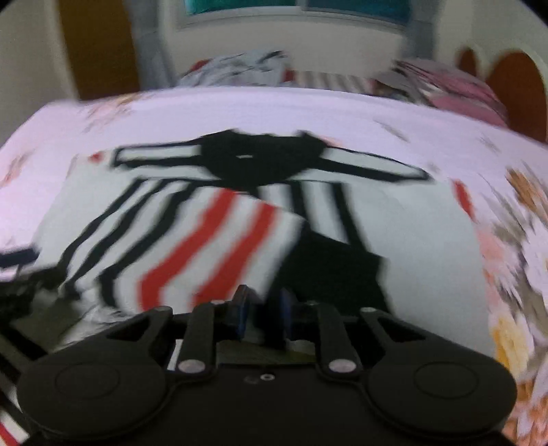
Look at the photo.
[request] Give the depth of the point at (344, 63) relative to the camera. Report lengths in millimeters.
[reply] Depth: 1375 millimeters.
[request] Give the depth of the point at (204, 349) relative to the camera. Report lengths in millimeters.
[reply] Depth: 64 millimeters.
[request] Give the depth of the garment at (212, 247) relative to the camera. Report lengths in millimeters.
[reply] Depth: 188 millimeters.
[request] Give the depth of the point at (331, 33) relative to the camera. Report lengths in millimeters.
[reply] Depth: 1247 millimeters.
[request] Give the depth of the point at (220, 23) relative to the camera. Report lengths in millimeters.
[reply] Depth: 1249 millimeters.
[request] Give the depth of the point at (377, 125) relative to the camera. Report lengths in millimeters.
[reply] Depth: 331 millimeters.
